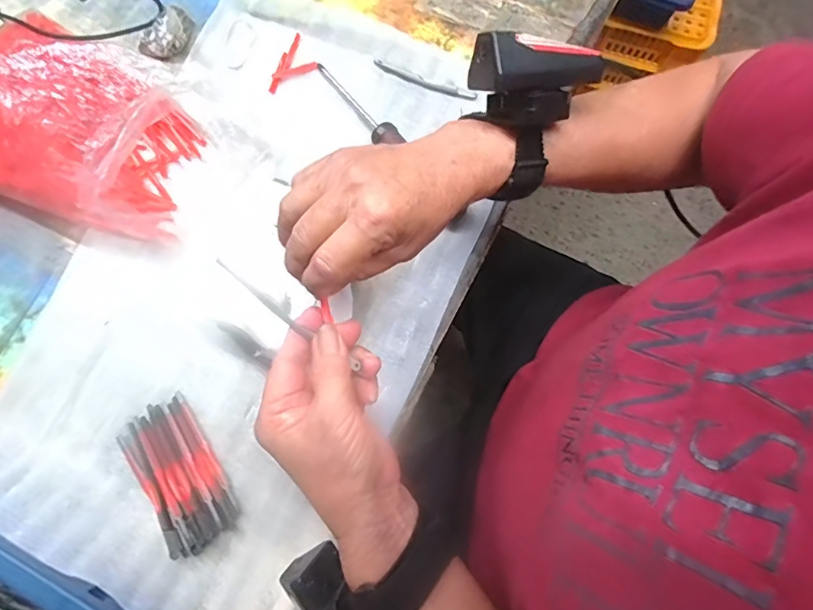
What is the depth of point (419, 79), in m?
0.463
